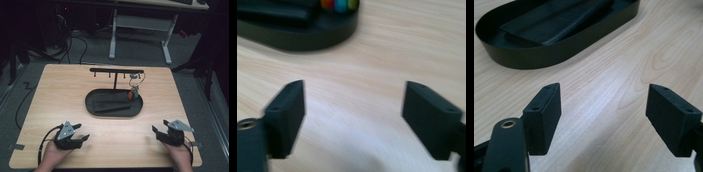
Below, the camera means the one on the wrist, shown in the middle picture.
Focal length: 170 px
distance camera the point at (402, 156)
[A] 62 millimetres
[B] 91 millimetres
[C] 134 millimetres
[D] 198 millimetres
[C] 134 millimetres
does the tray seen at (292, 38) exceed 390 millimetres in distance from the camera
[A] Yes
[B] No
[B] No
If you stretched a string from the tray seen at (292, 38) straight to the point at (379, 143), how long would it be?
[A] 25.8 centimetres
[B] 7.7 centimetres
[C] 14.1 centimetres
[C] 14.1 centimetres
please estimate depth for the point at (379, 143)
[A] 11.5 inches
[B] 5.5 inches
[B] 5.5 inches
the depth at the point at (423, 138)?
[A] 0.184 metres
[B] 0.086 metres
[B] 0.086 metres
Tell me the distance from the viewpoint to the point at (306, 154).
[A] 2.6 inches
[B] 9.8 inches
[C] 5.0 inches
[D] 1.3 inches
[C] 5.0 inches
